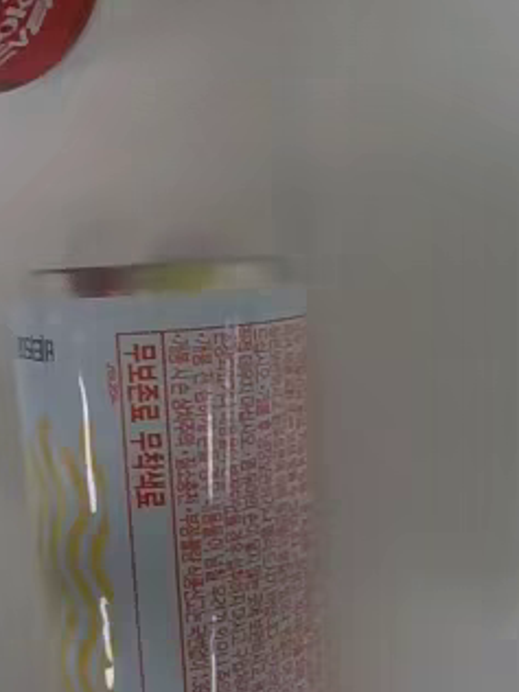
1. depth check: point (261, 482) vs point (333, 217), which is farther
point (333, 217)
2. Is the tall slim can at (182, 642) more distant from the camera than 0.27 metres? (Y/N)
N
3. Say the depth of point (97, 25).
0.18 metres
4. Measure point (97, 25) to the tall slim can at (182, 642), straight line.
0.12 metres
